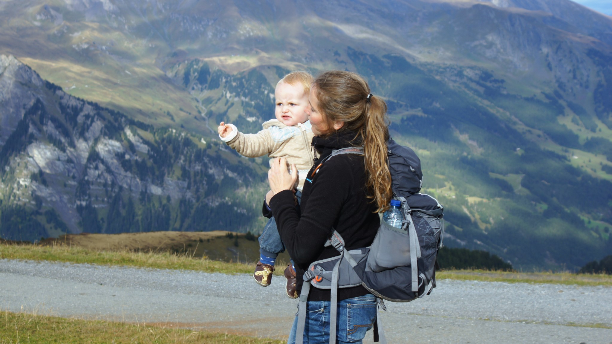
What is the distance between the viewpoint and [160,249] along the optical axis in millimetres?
44594

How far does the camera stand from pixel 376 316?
13.0ft

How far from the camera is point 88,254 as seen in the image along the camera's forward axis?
1844 cm

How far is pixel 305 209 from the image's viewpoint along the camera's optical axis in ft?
11.2

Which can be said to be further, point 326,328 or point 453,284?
point 453,284

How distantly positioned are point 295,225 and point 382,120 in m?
0.98

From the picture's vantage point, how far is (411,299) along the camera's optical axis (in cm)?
349

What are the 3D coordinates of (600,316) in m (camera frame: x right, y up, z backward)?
(8.25, -4.06, -13.67)

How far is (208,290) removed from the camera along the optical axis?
49.0 ft

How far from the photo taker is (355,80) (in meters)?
3.63

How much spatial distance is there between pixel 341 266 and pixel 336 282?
0.40ft

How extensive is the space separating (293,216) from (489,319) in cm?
1139

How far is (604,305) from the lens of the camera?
14977mm

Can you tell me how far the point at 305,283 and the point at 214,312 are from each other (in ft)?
30.8

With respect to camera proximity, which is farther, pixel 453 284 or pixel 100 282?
pixel 453 284

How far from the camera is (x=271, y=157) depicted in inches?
178

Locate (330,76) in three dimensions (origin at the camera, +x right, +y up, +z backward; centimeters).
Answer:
(18, 71, -367)

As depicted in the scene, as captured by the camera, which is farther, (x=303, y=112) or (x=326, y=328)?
(x=303, y=112)

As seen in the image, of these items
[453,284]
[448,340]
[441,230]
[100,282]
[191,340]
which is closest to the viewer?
[441,230]

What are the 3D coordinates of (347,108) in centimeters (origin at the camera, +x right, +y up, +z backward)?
(31, 47, -358)

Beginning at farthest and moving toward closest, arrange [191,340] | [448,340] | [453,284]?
[453,284], [448,340], [191,340]

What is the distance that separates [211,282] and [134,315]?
479 centimetres

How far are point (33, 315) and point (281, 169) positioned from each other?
7875mm
